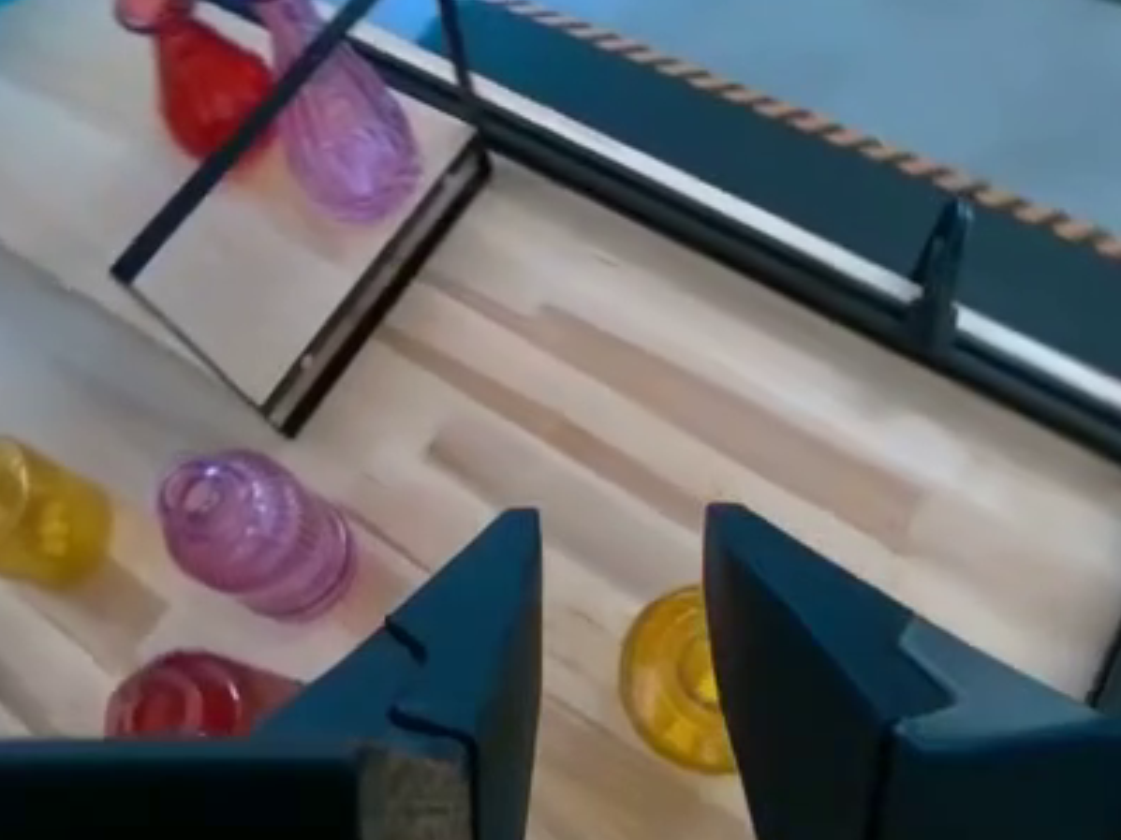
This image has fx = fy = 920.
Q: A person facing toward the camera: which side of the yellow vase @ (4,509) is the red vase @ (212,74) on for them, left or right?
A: left
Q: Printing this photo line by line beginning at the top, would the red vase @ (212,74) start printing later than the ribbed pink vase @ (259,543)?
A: no
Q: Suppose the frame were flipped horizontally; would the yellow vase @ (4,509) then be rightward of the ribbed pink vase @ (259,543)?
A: yes
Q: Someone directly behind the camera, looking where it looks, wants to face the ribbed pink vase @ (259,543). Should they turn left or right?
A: left
